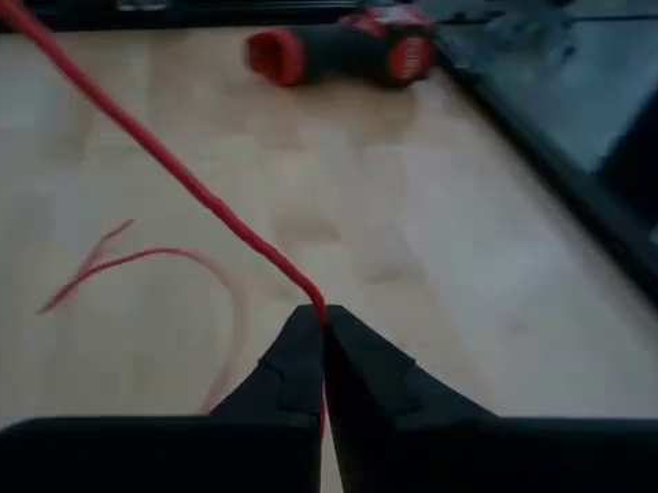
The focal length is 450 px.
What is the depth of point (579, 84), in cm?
221.2
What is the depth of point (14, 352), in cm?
22.5
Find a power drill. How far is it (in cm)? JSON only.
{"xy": [374, 47], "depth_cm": 40.1}
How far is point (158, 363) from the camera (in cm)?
22.5
